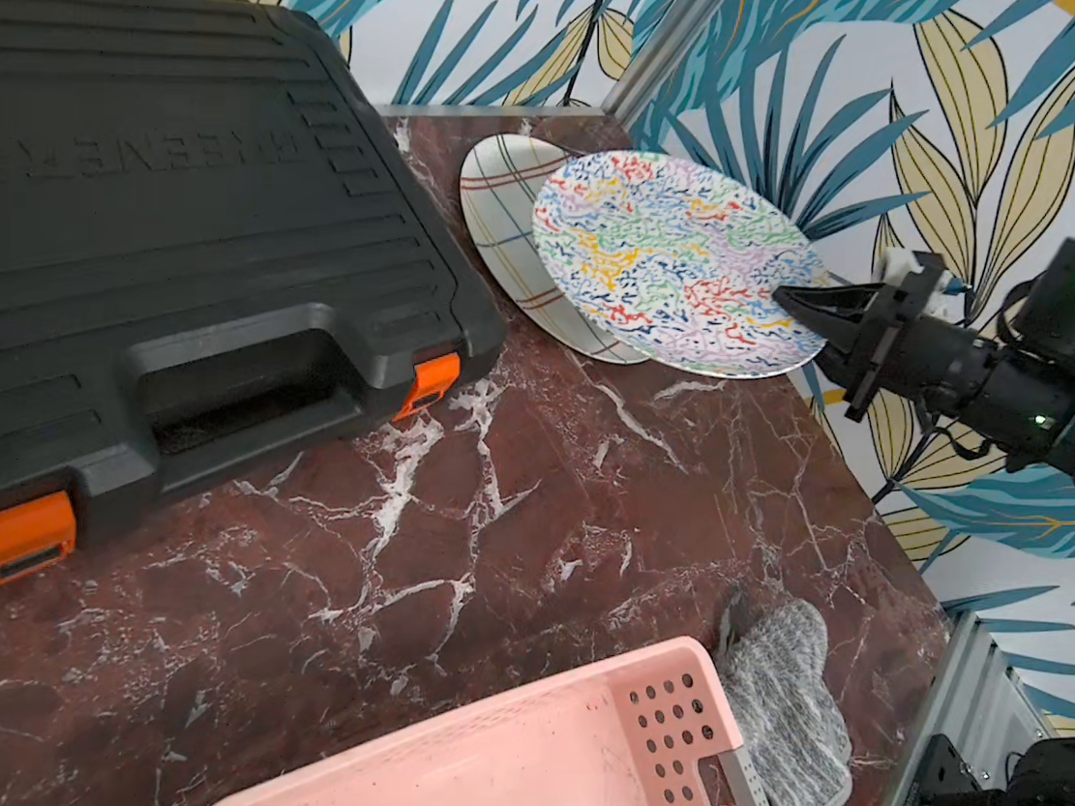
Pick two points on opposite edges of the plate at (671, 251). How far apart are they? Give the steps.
True span ≈ 22.4 cm
Edge pixels: (540, 192), (794, 319)
Apparent span = √((794 - 540)² + (319 - 192)²) = 284 px
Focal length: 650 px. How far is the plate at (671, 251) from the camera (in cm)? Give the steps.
Depth = focal length · true span / apparent span = 650 · 22.4 / 284 = 51.3 cm
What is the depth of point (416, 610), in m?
0.403
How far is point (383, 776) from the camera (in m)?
0.348
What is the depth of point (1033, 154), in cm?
61.1
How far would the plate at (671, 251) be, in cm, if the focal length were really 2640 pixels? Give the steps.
Depth = focal length · true span / apparent span = 2640 · 22.4 / 284 = 208.2 cm
